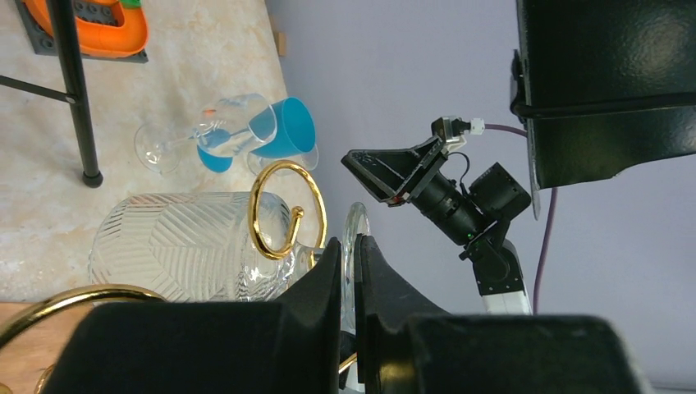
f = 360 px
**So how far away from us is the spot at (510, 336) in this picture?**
approx. 3.2 centimeters

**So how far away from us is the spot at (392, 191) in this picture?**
approx. 45.8 centimeters

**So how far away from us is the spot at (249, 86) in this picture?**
approx. 68.0 centimeters

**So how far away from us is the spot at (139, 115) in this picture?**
approx. 46.4 centimeters

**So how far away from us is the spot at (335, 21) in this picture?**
approx. 80.0 centimeters

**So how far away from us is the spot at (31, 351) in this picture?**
approx. 31.6 centimeters

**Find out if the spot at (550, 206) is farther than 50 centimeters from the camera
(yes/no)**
yes

